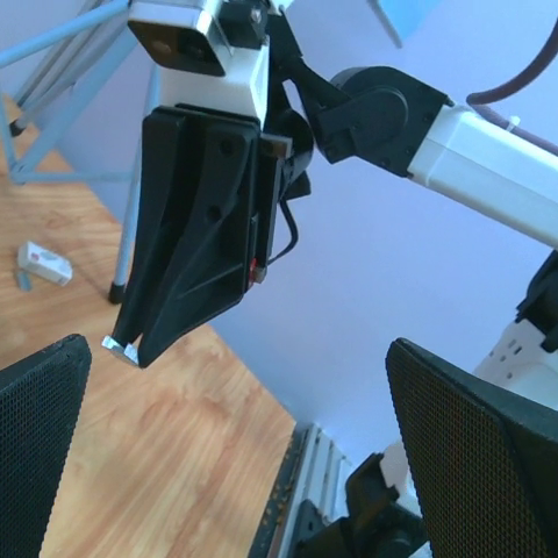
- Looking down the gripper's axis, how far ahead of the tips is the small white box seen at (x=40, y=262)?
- 0.27 m
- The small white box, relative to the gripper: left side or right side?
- left
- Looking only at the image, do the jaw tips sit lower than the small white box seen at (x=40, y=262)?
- yes
